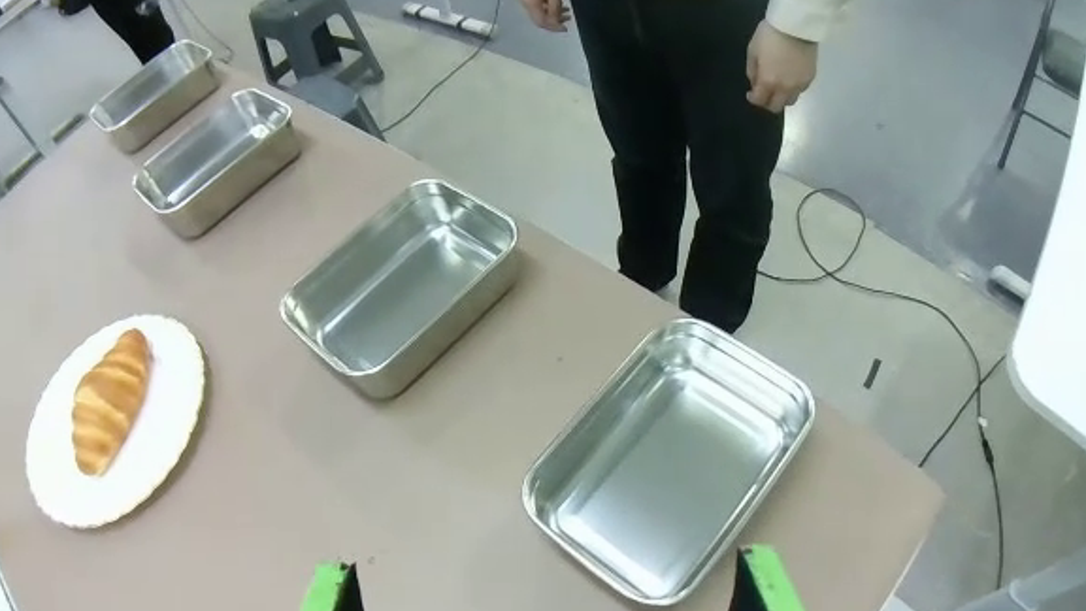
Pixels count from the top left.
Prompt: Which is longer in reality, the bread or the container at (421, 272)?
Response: The container.

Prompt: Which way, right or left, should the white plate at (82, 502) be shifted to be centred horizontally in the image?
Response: Right.

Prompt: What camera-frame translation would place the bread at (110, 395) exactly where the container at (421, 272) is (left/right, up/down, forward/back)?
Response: Right by 0.282 m, up by 0.109 m, forward by 0.054 m.

